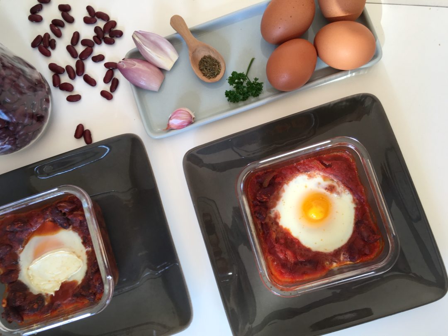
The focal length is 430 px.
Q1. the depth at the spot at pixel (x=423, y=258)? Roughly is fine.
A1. 40 centimeters or so.

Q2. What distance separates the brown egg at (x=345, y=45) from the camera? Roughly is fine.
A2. 38 centimeters, roughly.

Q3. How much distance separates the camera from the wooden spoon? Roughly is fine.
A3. 42 centimeters from the camera.

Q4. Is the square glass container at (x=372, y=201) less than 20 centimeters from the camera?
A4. no

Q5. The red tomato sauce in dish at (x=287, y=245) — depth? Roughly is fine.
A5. Estimated at 40 centimeters.

